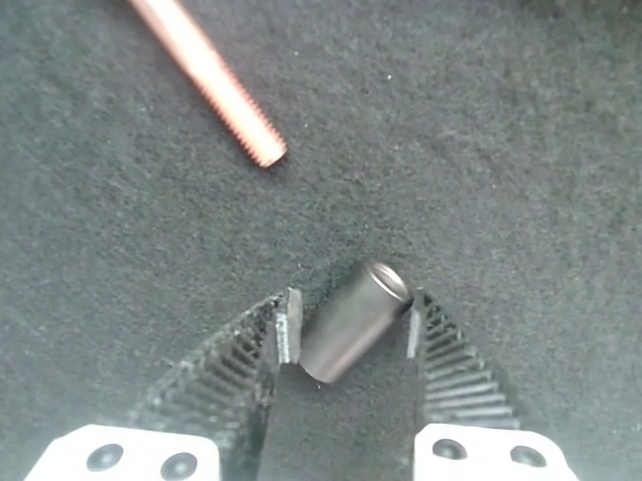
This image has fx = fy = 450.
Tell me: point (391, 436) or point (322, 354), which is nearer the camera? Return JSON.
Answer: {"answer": "point (322, 354)"}
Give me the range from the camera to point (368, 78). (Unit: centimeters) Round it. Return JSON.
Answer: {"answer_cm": 12}
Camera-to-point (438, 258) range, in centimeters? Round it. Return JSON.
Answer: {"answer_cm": 13}
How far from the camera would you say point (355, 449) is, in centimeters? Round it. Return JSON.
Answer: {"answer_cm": 16}
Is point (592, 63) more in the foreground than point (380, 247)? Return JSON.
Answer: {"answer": true}
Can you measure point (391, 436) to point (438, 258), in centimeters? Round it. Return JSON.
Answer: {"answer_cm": 7}
